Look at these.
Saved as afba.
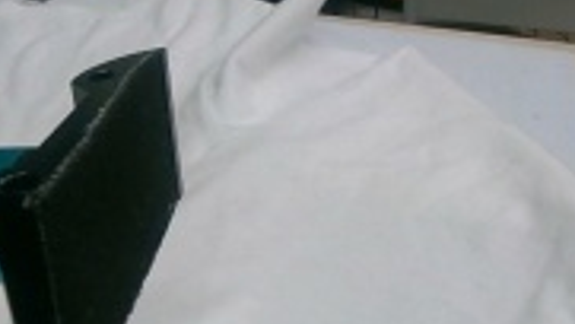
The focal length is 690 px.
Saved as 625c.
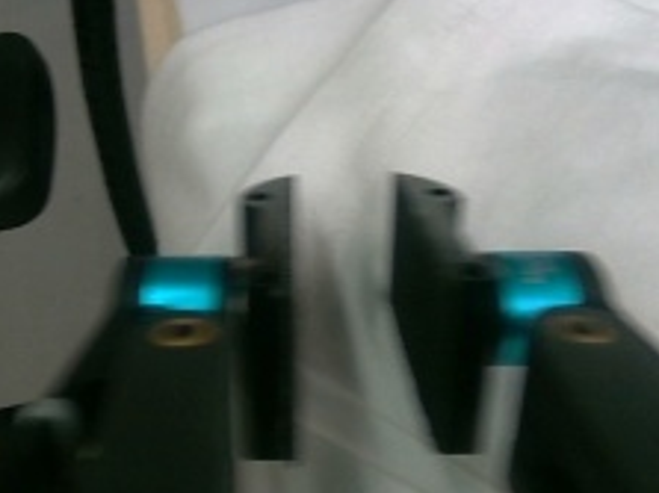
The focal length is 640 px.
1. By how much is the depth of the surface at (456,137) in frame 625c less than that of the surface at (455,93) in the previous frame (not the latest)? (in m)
0.201 m
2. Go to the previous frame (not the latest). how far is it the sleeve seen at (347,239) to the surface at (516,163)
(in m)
0.076 m
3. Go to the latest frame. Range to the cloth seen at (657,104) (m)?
0.134 m
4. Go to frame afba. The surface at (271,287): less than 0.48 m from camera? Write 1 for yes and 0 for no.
1
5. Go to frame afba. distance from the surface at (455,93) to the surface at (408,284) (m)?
0.146 m
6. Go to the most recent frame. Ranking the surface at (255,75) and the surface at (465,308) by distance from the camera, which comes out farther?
The surface at (255,75)
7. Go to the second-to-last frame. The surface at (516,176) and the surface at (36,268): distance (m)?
0.214 m
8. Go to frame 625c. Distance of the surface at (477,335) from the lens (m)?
0.080 m
